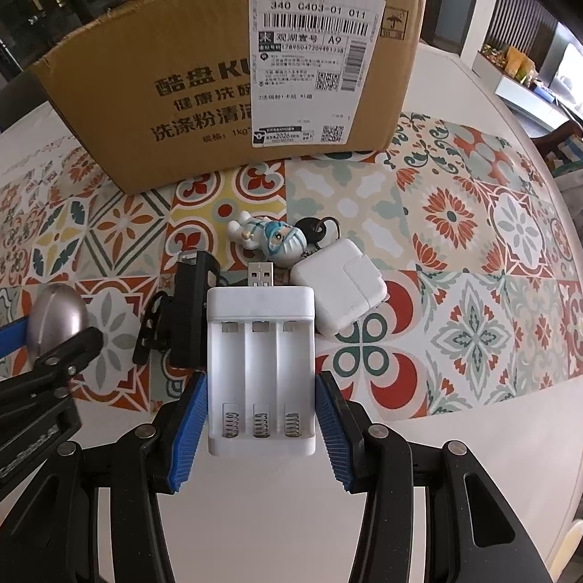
Hey, how would you shift the white adapter @ <260, 328> so it ends up where the cardboard box @ <133, 132> is? Use the camera's left/right, up/down and forward/back. In cm, please. Answer: left by 8.6 / up by 12.8 / forward by 2.3
With the gripper camera view in mind, would the white adapter be wider than 6 cm? Answer: No.
